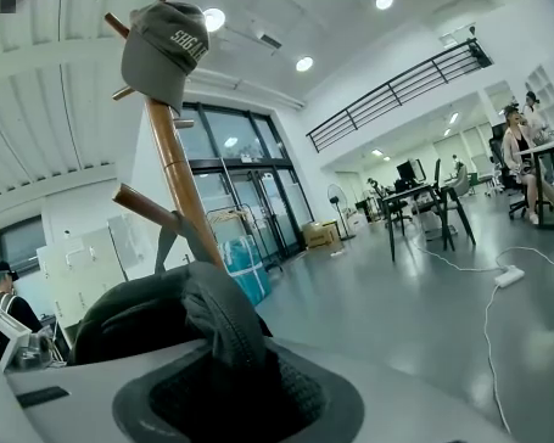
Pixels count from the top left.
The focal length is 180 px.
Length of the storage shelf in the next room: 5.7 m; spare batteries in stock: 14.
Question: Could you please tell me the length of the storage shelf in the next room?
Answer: 5.7 m

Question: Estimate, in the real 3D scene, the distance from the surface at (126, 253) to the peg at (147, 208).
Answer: about 2.31 meters

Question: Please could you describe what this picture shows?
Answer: It shows a tilted wide-angle view of a bright, high-ceilinged indoor workspace, with a wooden stand holding a cap and a dark bag in front, and desks, chairs and people further back.

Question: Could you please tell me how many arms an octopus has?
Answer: Eight arms

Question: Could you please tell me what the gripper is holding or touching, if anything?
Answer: It isn't clear that the gripper is holding anything, though a dark fabric item is right in front of the camera.

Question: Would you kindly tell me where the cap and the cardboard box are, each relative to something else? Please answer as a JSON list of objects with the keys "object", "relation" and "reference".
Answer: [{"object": "cap", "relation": "on", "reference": "wooden stand"}, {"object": "cardboard box", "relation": "next to", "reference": "standing fan"}]

